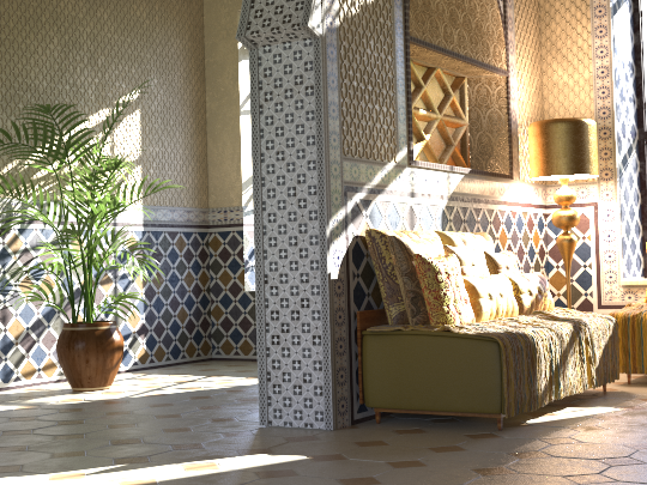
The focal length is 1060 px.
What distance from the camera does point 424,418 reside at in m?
8.82

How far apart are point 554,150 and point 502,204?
79 cm

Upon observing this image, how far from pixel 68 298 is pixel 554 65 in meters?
6.25

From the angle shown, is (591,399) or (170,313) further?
(170,313)

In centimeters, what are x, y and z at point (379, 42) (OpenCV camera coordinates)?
(49, -175, 924)

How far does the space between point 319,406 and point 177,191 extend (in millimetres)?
6957

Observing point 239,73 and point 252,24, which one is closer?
point 252,24

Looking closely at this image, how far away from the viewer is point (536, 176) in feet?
37.8

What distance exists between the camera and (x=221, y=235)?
15.2 metres

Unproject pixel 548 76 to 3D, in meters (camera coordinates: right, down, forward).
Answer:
(2.67, -1.98, 12.59)

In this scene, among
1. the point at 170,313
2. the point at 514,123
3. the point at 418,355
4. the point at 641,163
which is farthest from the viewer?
the point at 170,313

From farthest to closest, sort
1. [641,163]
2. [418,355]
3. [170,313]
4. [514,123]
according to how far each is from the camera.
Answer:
[170,313], [641,163], [514,123], [418,355]

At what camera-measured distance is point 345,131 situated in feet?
28.5

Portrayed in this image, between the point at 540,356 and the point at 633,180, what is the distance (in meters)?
4.94

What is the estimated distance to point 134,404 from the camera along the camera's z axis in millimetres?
10392

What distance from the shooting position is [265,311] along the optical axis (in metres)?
8.63

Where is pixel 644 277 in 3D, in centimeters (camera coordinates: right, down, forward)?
(390, 42, 1292)

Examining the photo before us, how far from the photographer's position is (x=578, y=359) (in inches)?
364

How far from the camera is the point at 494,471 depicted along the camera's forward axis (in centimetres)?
652

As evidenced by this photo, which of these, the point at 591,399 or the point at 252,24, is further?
the point at 591,399

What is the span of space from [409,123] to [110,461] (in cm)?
414

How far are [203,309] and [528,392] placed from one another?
7628 mm

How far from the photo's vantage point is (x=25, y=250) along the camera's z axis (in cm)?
1236
